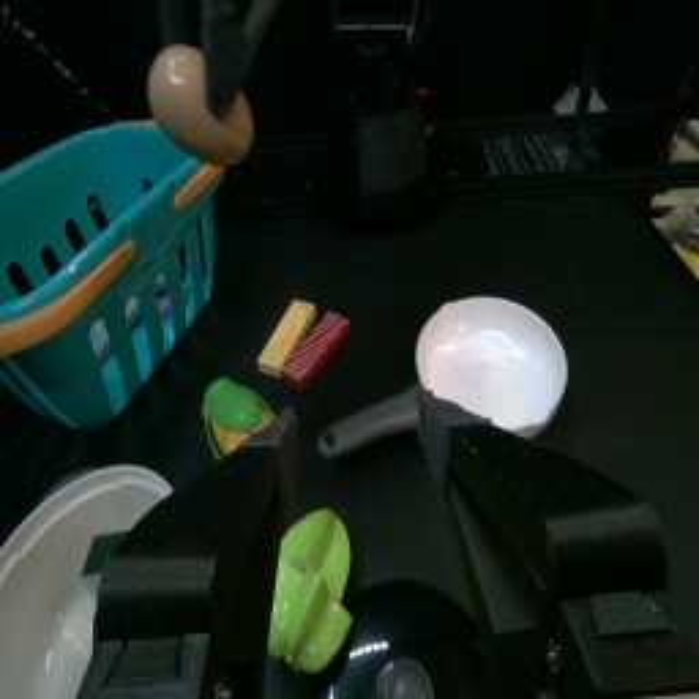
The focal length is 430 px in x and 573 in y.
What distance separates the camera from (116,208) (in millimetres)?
479

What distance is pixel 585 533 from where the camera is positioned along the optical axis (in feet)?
0.237

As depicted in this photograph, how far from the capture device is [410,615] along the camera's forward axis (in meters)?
0.247

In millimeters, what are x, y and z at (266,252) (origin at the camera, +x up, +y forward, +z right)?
(92, 526, -104)

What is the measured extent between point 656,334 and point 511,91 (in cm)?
42.1

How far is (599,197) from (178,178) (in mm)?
490

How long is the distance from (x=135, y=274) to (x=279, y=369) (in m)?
0.133

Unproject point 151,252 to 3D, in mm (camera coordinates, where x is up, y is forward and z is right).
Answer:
(63, 356, -166)

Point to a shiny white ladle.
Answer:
(487, 364)

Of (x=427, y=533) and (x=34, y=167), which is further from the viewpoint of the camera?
(x=34, y=167)

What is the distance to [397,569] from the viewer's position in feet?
0.928

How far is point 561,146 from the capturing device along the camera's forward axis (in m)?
0.618

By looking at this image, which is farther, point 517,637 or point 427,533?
point 427,533

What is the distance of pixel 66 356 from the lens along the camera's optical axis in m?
0.319

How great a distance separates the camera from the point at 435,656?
0.232 meters

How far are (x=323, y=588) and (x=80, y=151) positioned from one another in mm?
440

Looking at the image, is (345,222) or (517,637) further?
(345,222)

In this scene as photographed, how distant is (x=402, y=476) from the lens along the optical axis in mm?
324
